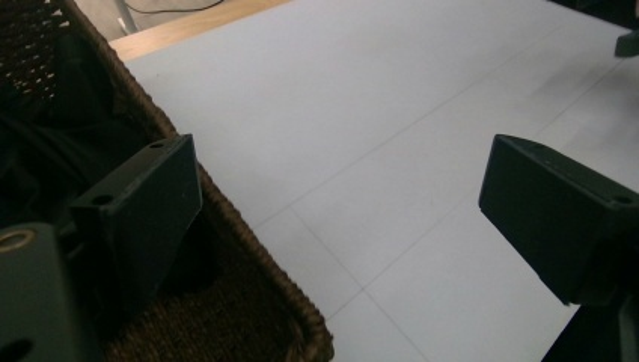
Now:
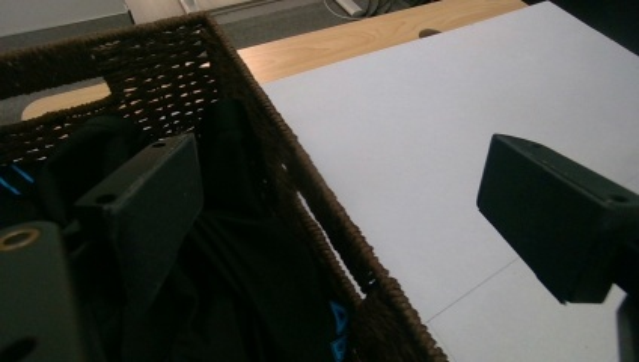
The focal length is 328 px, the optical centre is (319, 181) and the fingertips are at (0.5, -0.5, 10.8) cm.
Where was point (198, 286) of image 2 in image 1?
[44, 183]
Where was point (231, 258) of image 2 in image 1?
[73, 156]
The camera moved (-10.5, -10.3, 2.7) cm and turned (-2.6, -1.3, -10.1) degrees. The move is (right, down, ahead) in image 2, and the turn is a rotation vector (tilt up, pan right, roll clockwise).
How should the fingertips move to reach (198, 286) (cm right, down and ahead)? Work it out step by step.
In image 1: (44, 183)
Lens distortion: small
Corrected for the turn = (44, 183) rotated by (2.6, 1.3, 10.1) degrees = (60, 121)
Disparity in y = 121 - 286 = -165 px
Pixels from centre = 121 - 181 = -60 px
Depth = (focal length * move down - pixels from centre * move ahead) / disparity = (328 * (-10.3) - (-60) * 2.7) / (-165) = (-3378.4 - (-162)) / (-165) = -3216.4 / (-165) = 19.5 cm
Right of the camera = (x - centre x) * depth / focal length = (198 - 319) * 19.5 / 328 = -7.2 cm
Down from the camera = (y - centre y) * depth / focal length = (286 - 181) * 19.5 / 328 = 6.2 cm
From the fingertips = (right, down, depth) - fingertips = (-7.2, 6.2, 19.5) - (0.5, -0.5, 10.8) = (-7.7, 6.7, 8.7) cm
Is that point where the fingertips would close? no
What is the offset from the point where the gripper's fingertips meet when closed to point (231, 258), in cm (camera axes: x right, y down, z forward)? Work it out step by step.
In image 1: (73, 156)
Lens distortion: small
Corrected for the turn = (73, 156) rotated by (2.6, 1.3, 10.1) degrees = (92, 100)
Disparity in y = 100 - 258 = -158 px
Pixels from centre = 100 - 181 = -81 px
Depth = (focal length * move down - pixels from centre * move ahead) / disparity = (328 * (-10.3) - (-81) * 2.7) / (-158) = (-3378.4 - (-218.7)) / (-158) = -3159.7 / (-158) = 20.0 cm
Right of the camera = (x - centre x) * depth / focal length = (231 - 319) * 20.0 / 328 = -5.4 cm
Down from the camera = (y - centre y) * depth / focal length = (258 - 181) * 20.0 / 328 = 4.7 cm
From the fingertips = (right, down, depth) - fingertips = (-5.4, 4.7, 20.0) - (0.5, -0.5, 10.8) = (-5.9, 5.2, 9.2) cm
Is that point where the fingertips would close? no
